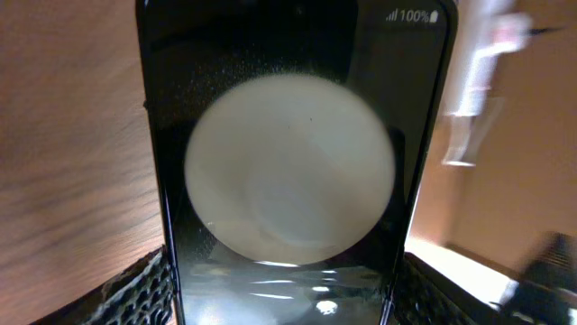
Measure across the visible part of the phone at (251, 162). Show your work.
True size: about 6.9 cm
Opposite edges: (155, 162), (423, 162)
Size in pixels = 423 - 155 = 268 px
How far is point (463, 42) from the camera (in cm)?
41.2
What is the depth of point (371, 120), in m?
0.072
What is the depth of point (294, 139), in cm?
7.5
